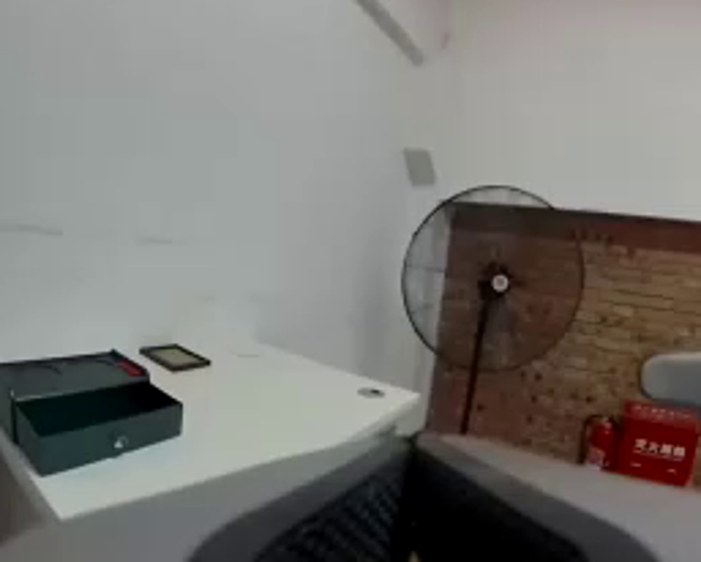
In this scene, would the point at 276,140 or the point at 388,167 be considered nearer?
the point at 276,140

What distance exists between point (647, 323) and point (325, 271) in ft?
5.067

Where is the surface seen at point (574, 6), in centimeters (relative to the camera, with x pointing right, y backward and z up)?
(114.3, -167.0, 142.2)

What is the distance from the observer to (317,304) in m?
1.589

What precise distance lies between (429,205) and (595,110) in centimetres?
96.1

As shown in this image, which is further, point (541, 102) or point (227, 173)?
point (541, 102)

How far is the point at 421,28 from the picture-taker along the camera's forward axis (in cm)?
181.5

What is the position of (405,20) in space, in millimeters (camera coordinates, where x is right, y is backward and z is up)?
(234, -1671, 1207)

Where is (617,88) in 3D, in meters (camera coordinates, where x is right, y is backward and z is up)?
(1.266, -1.588, 0.911)

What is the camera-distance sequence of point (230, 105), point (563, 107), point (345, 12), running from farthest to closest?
point (563, 107) > point (345, 12) > point (230, 105)

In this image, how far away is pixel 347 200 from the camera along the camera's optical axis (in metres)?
1.642

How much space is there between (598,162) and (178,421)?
1918mm

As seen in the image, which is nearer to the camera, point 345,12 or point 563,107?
point 345,12

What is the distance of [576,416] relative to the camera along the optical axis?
6.080 ft

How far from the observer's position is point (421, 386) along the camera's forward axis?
86.94 inches

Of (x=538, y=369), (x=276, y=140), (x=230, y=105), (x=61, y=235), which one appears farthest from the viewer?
(x=538, y=369)

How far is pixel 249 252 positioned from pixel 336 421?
0.637 metres

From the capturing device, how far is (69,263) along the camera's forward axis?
805mm

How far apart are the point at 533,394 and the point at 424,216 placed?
108.8 cm

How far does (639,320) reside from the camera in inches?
67.28

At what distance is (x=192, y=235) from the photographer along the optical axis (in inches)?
41.84

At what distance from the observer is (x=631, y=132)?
5.154ft

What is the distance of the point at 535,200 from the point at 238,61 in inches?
48.45
